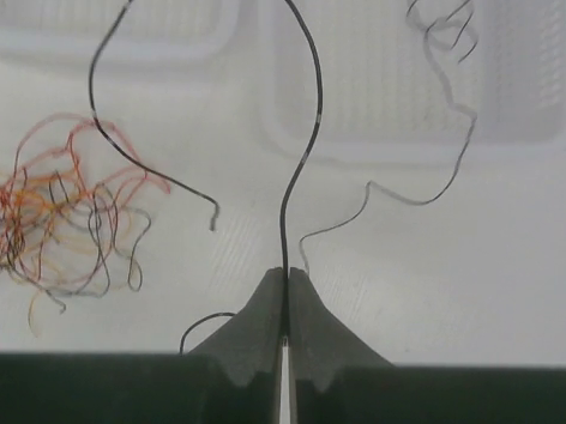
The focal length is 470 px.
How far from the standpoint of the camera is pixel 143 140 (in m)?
0.493

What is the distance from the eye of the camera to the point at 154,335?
0.474 metres

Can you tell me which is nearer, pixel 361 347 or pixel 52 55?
pixel 361 347

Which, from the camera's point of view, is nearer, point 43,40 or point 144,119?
point 43,40

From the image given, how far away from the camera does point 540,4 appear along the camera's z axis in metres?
0.427

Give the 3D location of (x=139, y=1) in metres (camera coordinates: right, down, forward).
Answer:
(-0.154, -0.225, 0.506)

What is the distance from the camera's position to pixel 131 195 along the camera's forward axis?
0.486 m

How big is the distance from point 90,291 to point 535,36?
1.631 ft

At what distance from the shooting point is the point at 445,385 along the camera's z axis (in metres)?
0.032

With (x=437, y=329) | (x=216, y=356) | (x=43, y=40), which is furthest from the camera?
(x=437, y=329)

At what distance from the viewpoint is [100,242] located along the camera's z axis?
0.481m

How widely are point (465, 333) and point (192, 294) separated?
0.936ft

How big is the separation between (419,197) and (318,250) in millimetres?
121

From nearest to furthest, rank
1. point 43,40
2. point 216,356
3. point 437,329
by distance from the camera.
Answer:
point 216,356 < point 43,40 < point 437,329

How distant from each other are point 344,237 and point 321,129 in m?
0.115

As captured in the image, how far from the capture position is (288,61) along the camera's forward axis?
1.572 ft

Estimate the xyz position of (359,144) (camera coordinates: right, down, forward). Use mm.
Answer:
(66, -59, 409)

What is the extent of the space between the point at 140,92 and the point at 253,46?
129 millimetres

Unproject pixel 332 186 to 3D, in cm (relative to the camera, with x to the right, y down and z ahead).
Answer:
(5.2, -2.7, 49.1)

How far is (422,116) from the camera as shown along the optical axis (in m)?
0.495

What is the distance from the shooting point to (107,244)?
481 millimetres

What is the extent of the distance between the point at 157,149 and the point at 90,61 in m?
0.118

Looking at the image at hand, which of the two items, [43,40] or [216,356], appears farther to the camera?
[43,40]
